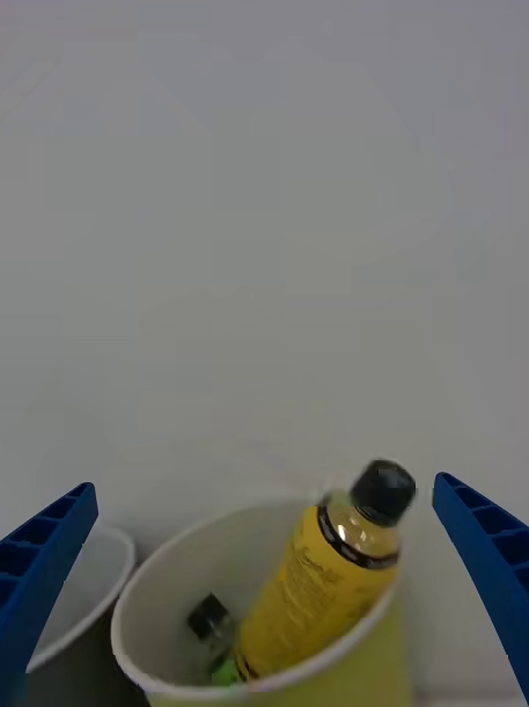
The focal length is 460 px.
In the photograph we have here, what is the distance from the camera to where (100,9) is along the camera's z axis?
0.356 metres

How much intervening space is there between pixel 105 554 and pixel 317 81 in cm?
44.8

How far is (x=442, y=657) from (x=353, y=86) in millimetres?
504

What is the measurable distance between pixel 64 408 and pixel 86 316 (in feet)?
0.304

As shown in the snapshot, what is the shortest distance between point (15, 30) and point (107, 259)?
0.629ft

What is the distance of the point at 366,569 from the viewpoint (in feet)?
0.817

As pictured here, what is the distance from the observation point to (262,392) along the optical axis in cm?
38.5

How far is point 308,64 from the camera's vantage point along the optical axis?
1.100 ft

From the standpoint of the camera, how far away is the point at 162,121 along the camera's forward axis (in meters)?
0.360

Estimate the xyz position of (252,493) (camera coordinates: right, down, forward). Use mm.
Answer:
(-11, 128, 415)

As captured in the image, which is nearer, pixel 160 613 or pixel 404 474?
pixel 404 474

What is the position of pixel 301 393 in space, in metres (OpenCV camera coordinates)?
(0.031, 0.033, 0.379)

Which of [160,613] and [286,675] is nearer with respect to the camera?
[286,675]

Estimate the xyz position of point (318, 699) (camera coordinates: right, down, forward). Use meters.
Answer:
(0.029, 0.185, 0.238)

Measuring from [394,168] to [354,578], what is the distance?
28.1 centimetres

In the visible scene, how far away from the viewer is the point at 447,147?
32.8 centimetres

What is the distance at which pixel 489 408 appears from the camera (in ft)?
1.161

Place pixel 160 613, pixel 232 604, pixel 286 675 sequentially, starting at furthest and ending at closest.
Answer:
pixel 232 604, pixel 160 613, pixel 286 675

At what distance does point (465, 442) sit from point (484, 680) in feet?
0.819

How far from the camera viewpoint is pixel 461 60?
316 millimetres

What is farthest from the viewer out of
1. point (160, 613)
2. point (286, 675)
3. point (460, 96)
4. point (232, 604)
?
point (232, 604)

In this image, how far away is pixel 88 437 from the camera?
1.402 feet
